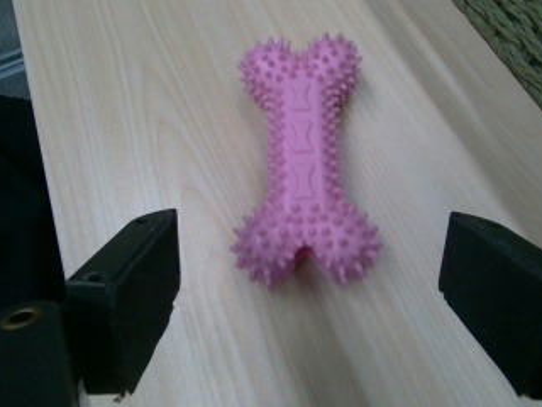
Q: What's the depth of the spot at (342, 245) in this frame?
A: About 13.5 cm.
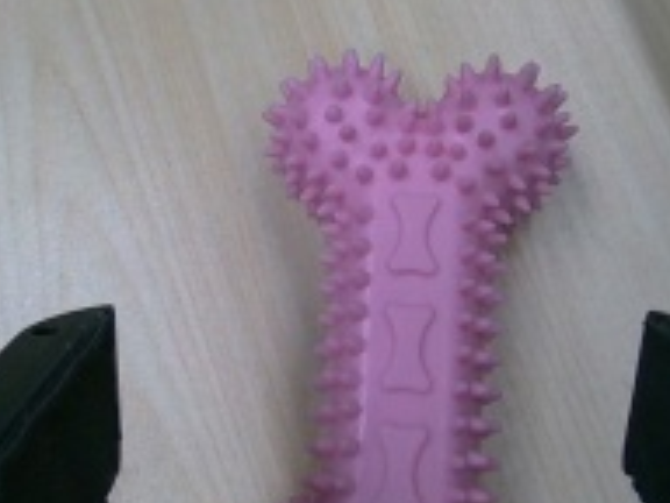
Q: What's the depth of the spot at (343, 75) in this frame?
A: About 14.6 cm.
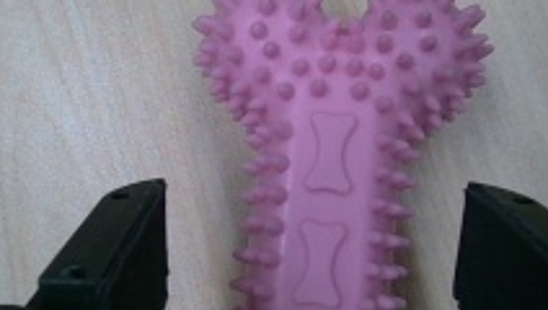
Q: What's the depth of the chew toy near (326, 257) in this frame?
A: About 10.1 cm.
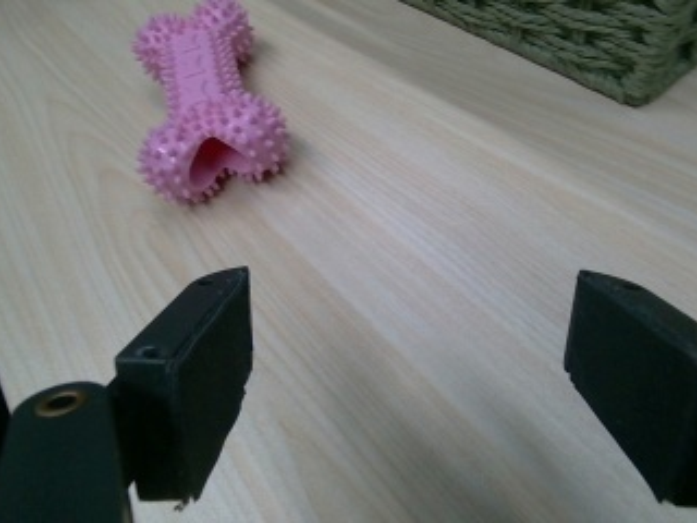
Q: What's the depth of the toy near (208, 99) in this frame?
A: About 18.6 cm.
